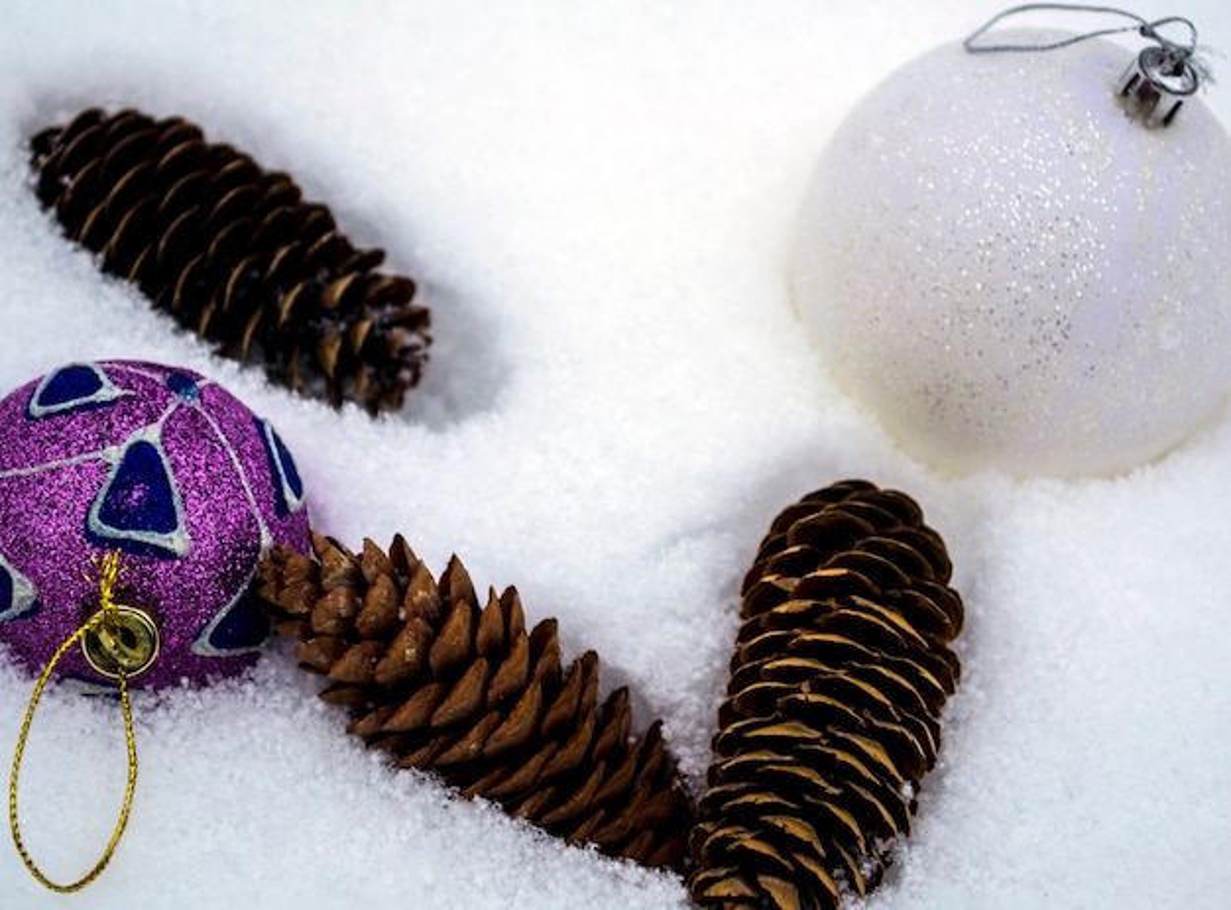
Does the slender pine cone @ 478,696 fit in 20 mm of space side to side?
no

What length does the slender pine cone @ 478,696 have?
92 mm

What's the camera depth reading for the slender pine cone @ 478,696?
342 mm

